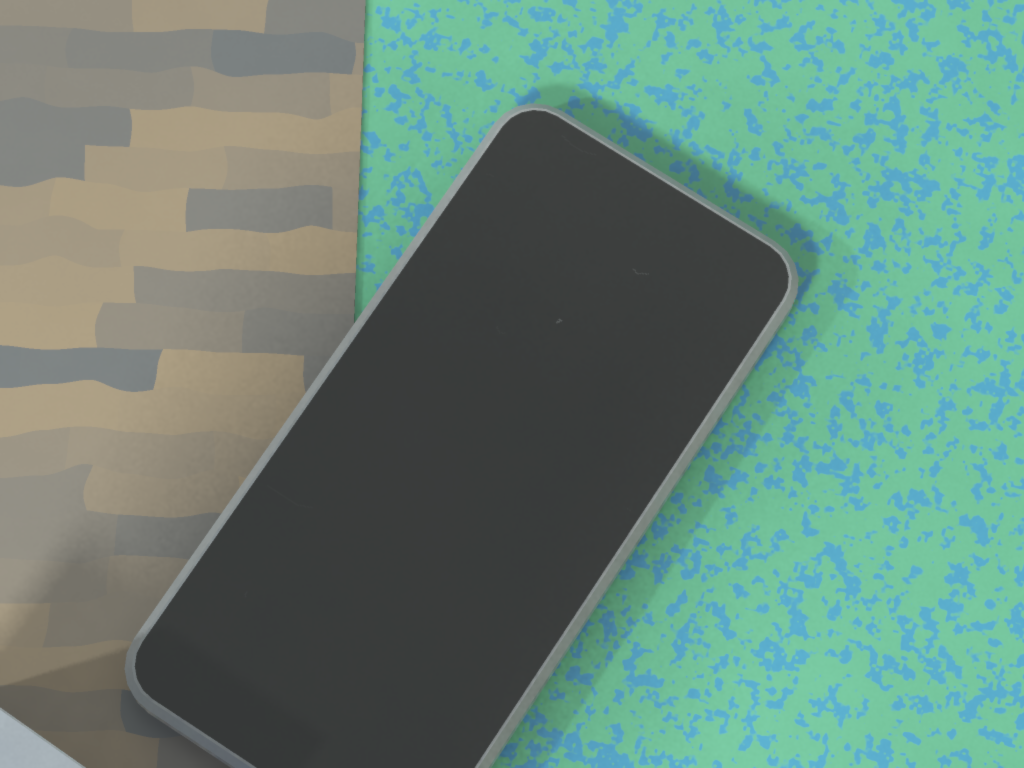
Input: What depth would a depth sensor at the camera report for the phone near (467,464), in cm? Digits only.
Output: 56.8
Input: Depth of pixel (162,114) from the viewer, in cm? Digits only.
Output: 59.5
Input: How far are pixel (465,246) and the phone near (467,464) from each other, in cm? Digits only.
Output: 4.4
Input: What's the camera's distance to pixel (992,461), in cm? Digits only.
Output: 57.9
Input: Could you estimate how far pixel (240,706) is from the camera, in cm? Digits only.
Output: 55.4
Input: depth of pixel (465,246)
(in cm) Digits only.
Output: 58.0
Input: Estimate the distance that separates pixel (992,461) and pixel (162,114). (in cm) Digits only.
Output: 17.7
